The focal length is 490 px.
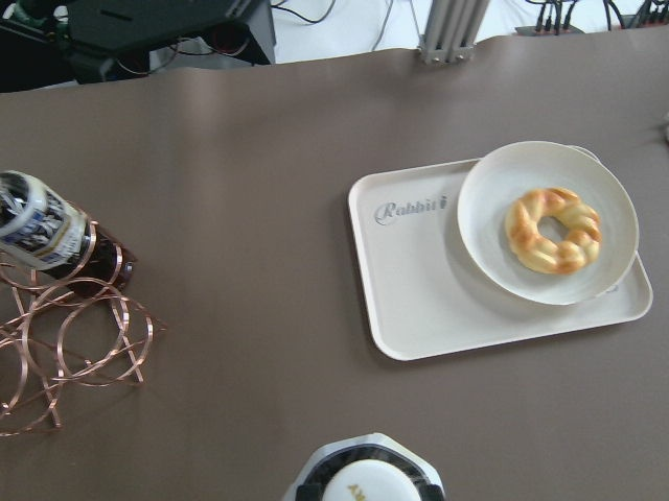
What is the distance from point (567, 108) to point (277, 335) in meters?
0.464

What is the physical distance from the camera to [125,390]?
0.499 meters

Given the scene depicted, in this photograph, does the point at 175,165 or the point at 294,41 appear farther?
the point at 294,41

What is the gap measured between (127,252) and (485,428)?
409 mm

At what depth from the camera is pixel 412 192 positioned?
57.8 cm

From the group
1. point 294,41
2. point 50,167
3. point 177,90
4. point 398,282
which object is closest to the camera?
point 398,282

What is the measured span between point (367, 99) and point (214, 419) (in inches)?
16.66

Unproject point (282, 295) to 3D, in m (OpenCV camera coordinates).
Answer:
(-0.057, 0.047, 0.535)

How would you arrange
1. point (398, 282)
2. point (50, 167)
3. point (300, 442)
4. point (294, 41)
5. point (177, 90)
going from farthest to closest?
point (294, 41), point (177, 90), point (50, 167), point (398, 282), point (300, 442)

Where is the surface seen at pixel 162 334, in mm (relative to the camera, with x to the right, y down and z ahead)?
(-184, 87, 519)

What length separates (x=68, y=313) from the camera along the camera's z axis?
1.731 feet

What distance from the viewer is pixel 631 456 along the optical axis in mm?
478

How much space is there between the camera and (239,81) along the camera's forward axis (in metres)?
0.636

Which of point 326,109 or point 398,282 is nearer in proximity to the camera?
point 398,282

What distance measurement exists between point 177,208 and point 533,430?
0.456 m

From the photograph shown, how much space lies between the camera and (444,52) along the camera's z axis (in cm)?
62.8

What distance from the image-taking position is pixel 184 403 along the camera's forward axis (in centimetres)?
49.4

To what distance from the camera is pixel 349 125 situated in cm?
61.3

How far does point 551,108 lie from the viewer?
624 millimetres

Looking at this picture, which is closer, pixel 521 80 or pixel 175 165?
pixel 175 165

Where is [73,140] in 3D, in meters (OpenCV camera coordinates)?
(-0.325, -0.141, 0.604)

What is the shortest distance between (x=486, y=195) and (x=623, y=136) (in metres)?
0.206

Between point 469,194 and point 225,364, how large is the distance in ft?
1.079
